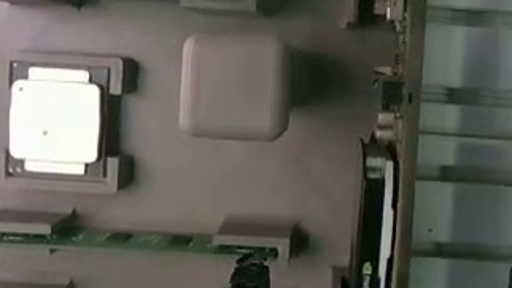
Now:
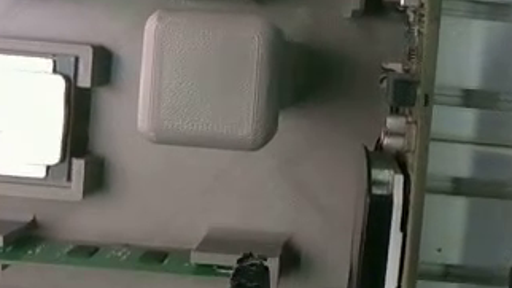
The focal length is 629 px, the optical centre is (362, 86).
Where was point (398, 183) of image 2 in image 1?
[389, 168]
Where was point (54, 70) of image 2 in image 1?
[90, 80]
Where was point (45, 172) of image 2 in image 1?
[84, 169]
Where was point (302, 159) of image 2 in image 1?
[308, 153]
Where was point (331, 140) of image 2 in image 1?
[332, 135]
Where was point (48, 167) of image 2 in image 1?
[86, 165]
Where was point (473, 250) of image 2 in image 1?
[460, 229]
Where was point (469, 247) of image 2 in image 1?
[457, 226]
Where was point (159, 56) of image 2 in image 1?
[196, 68]
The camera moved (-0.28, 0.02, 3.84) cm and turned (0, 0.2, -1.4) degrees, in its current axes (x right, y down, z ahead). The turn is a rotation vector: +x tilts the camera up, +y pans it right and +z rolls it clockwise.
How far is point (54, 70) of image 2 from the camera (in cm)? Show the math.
In image 1: (90, 80)
Lens distortion: small
Corrected for the turn = (90, 80) rotated by (0, -0.2, 1.4) degrees = (88, 73)
Disparity in x = 88 - 54 = 34 px
Pixels from centre = 88 - 362 = -274 px
Depth = (focal length * move right - pixels from centre * move ahead) / disparity = (629 * (-0.28) - (-274) * 3.84) / 34 = (-176.12 - (-1052.16)) / 34 = 876.04 / 34 = 25.8 cm
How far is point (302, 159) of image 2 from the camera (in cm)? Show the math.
In image 1: (308, 153)
Lens distortion: small
Corrected for the turn = (308, 153) rotated by (0, -0.2, 1.4) degrees = (304, 152)
Disparity in y = 152 - 159 = -7 px, too small to triangulate
Depth by eye: about 27.5 cm
